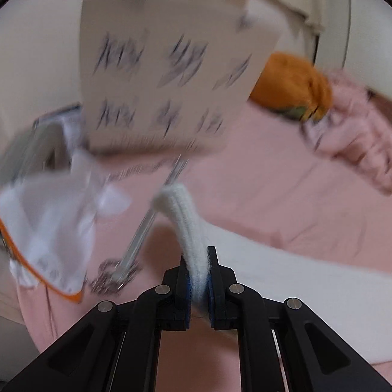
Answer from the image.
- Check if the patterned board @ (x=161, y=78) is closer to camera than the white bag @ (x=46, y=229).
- No
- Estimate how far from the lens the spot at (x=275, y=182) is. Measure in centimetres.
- Estimated at 29cm.
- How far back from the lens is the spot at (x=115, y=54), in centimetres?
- Around 14cm.
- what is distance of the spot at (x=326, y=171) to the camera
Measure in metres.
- Around 0.33m.
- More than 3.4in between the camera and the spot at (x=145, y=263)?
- Yes
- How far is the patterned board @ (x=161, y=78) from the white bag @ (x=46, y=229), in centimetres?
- Straight line: 20cm.
